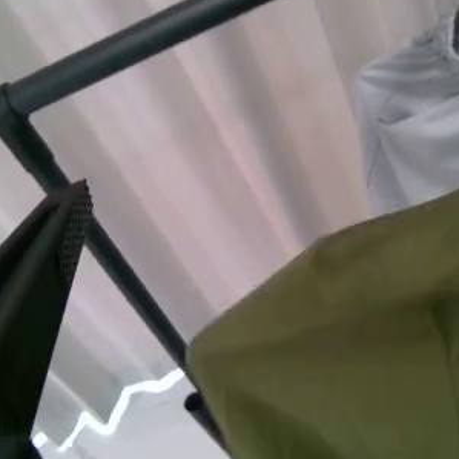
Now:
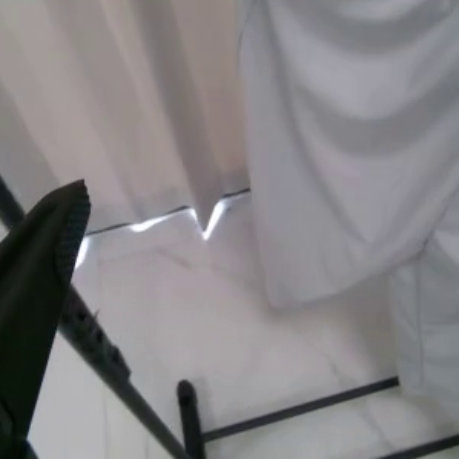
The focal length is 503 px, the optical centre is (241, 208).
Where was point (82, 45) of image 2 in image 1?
[217, 186]
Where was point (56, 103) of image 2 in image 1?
[199, 236]
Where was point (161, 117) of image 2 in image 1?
[291, 236]
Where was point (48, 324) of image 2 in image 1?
on the gripper
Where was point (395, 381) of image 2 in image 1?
out of view
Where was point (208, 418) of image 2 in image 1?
out of view
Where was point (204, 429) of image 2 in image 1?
out of view
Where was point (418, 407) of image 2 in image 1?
out of view
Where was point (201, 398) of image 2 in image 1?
out of view
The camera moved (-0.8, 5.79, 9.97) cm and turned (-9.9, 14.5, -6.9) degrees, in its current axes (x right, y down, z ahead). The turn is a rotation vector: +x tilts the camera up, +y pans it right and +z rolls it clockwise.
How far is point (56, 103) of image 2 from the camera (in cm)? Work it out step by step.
In image 1: (199, 236)
Lens distortion: small
With the camera's turn undone = (199, 236) rotated by (9.9, -14.5, 6.9) degrees = (67, 134)
Parallax in y = 134 − 103 = 31 px
Pixels from centre = 134 − 208 = -74 px
Depth = (focal length × move down − pixels from centre × move ahead) ÷ parallax = (503 × 5.79 − (-74) × 9.97) ÷ 31 = (2912.37 − (-737.78)) ÷ 31 = 3650.15 ÷ 31 = 117.7 cm
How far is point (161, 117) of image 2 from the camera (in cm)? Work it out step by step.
In image 1: (291, 236)
Lens distortion: small
With the camera's turn undone = (291, 236) rotated by (9.9, -14.5, 6.9) degrees = (164, 147)
Parallax in y = 147 − 117 = 30 px
Pixels from centre = 147 − 208 = -61 px
Depth = (focal length × move down − pixels from centre × move ahead) ÷ parallax = (503 × 5.79 − (-61) × 9.97) ÷ 30 = (2912.37 − (-608.17)) ÷ 30 = 3520.54 ÷ 30 = 117.4 cm
